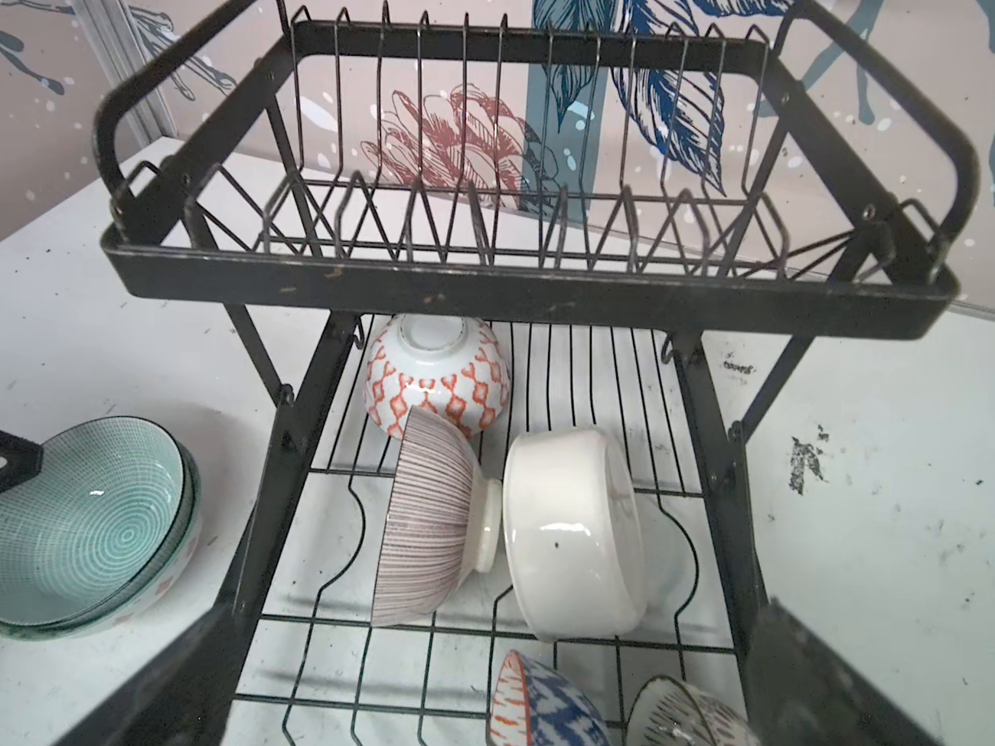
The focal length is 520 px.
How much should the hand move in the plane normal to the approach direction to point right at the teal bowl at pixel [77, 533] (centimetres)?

26.3 cm to the left / 16.5 cm down

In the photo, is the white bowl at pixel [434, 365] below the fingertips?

No

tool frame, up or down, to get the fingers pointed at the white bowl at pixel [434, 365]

Down

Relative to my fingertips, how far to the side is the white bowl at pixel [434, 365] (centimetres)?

3.9 cm to the left

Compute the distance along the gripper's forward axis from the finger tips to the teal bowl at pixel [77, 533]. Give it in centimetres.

Approx. 18.2 cm

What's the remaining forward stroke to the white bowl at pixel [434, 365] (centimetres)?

Approx. 25.1 cm

